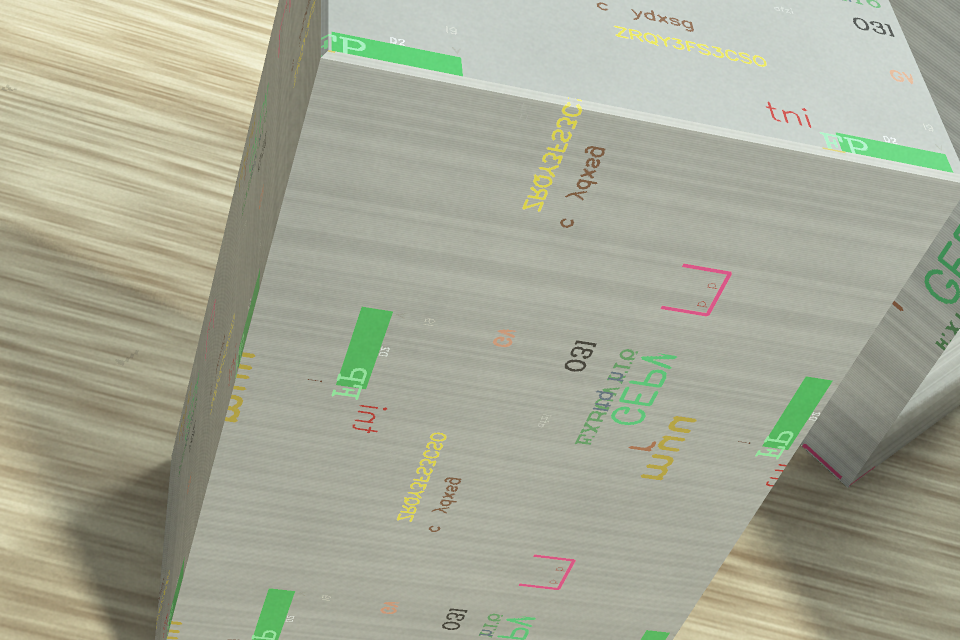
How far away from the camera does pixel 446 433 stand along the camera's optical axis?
0.246m

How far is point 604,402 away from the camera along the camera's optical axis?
9.57 inches

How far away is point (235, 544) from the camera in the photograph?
26.2cm

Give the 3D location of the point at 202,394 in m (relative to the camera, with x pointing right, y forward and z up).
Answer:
(-0.050, 0.287, -0.014)

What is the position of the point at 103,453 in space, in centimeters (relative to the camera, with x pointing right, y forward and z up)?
(-8.0, 33.5, -2.8)

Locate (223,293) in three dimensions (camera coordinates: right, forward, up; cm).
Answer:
(-4.5, 27.6, 0.5)

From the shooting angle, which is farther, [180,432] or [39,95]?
[39,95]

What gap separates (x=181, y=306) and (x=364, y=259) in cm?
16.3

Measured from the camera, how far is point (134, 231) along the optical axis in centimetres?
38.5

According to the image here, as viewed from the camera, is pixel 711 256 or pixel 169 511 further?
pixel 169 511

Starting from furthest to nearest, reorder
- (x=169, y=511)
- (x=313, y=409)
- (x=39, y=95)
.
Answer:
(x=39, y=95) > (x=169, y=511) > (x=313, y=409)

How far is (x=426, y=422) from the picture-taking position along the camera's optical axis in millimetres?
244

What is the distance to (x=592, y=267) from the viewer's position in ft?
0.730

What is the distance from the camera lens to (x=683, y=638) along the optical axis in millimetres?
345

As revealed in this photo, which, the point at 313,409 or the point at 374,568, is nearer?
the point at 313,409

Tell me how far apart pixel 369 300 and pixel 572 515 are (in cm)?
6.1

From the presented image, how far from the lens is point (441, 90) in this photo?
0.199 metres

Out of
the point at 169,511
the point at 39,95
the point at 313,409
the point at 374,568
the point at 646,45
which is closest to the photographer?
the point at 646,45

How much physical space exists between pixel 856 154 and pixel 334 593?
12.0 centimetres

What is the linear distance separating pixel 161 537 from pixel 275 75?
0.119m

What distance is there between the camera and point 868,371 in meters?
0.375

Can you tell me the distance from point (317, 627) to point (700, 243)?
0.107m

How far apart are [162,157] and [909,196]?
0.238m
